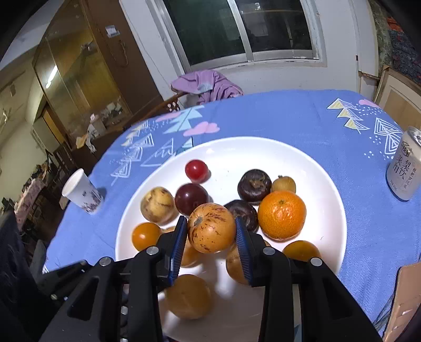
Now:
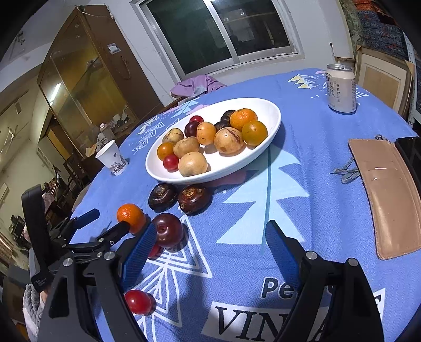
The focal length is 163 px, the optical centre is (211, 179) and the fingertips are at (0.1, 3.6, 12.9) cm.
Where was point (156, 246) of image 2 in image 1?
out of view
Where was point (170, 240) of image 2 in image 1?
out of view
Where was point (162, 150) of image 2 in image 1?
[138, 238]
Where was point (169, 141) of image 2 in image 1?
[150, 219]
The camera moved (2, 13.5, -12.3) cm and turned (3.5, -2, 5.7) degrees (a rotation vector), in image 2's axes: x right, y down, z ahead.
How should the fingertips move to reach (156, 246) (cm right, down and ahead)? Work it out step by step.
Match in image 1: out of view, so can't triangulate
Depth by eye ≈ 17.3 cm
Right of the camera ≈ -6.4 cm
Down from the camera ≈ 7.9 cm
From the fingertips = (right, down, depth) - fingertips = (-6.4, 7.9, 17.3) - (0.1, 3.6, 12.9) = (-6.5, 4.3, 4.4) cm
Between the fingers? no
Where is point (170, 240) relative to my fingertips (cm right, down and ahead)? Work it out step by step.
Match in image 1: out of view, so can't triangulate
Depth by eye ≈ 16.1 cm
Right of the camera ≈ -4.4 cm
Down from the camera ≈ 6.5 cm
From the fingertips = (right, down, depth) - fingertips = (-4.4, 6.5, 16.1) - (0.1, 3.6, 12.9) = (-4.5, 2.9, 3.2) cm
Between the fingers? no
